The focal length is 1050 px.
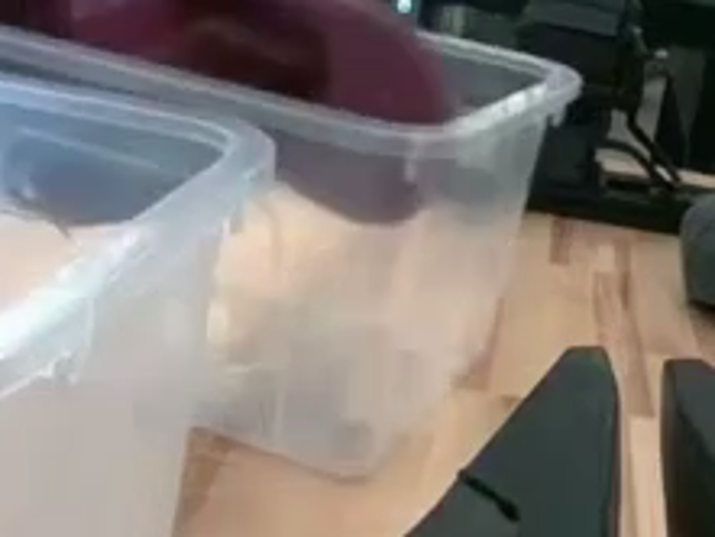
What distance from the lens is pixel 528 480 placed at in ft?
0.245

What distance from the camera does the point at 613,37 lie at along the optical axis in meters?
0.710

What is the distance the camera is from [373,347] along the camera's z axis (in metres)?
0.432

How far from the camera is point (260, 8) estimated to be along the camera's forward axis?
0.380 meters

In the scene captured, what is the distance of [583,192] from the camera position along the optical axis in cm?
78.4

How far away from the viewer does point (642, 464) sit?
47.7 cm

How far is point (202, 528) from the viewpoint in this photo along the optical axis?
1.385 ft

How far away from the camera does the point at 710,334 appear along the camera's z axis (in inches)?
24.48

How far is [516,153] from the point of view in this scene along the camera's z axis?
467mm
